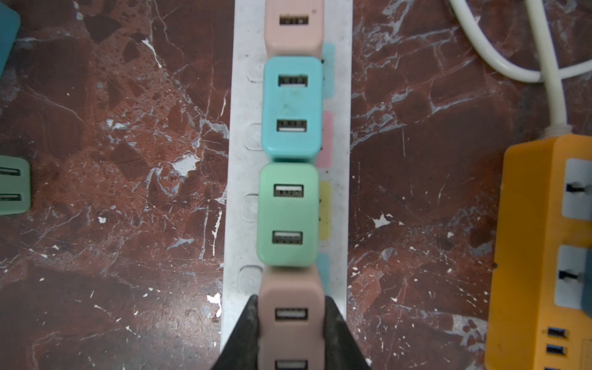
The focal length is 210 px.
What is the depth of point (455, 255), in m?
0.156
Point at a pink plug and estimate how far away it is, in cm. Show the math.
Location: (291, 320)
Edge pixels: (258, 317), (324, 317)
Size in the image = 324 - 258 = 66 px
Physical size: about 2.5 cm
Distance from the camera = focal length * physical size / size in the image = 210 * 2.5 / 66 = 8.0 cm
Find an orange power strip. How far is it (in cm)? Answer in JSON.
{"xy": [528, 256], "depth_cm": 13.3}
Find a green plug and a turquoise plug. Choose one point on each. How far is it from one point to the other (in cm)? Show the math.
Green plug: at (288, 214), depth: about 8.5 cm
Turquoise plug: at (291, 105), depth: about 8.6 cm
Difference across the image: about 4.2 cm
Depth difference = 8.6 - 8.5 = 0.1 cm
Total distance = sqrt(difference across the image^2 + depth difference^2) = sqrt(4.2^2 + 0.1^2) = 4.2 cm
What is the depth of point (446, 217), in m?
0.158
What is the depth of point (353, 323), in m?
0.156
